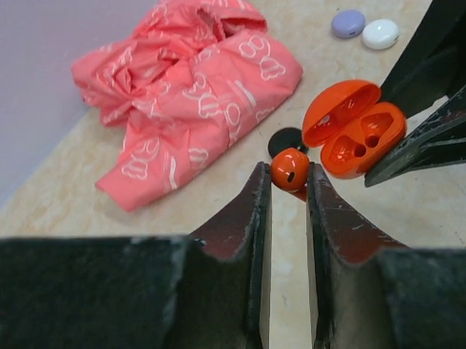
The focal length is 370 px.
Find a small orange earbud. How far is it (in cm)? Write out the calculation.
Location: (289, 168)
Edge pixels: (287, 191), (291, 148)
Size in pixels = √((291 - 287)² + (191 - 148)²) = 43 px
Physical size ≈ 1.6 cm
Distance from the camera = focal length · physical size / size in pixels = 370 · 1.6 / 43 = 13.8 cm
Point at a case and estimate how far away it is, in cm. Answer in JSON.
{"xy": [353, 128], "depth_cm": 19.1}
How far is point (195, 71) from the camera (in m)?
0.462
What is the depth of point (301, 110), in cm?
48.1
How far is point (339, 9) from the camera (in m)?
0.589
